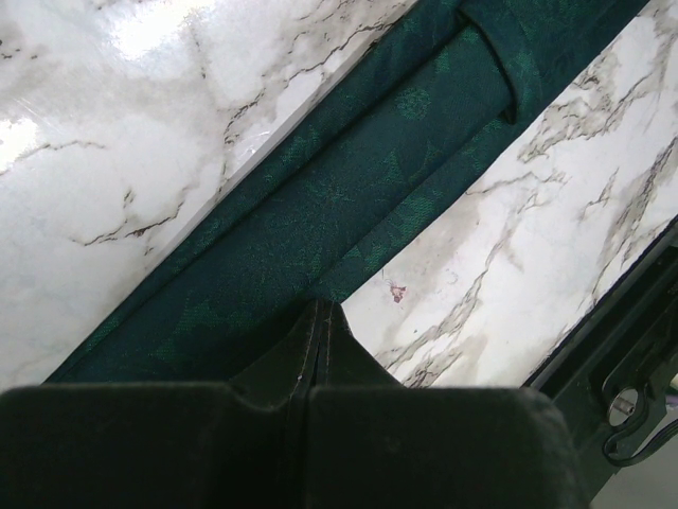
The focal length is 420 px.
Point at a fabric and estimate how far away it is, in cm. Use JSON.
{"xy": [456, 82], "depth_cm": 13.7}
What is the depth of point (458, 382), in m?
0.203
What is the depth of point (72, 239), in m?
0.113
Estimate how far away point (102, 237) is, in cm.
11.6
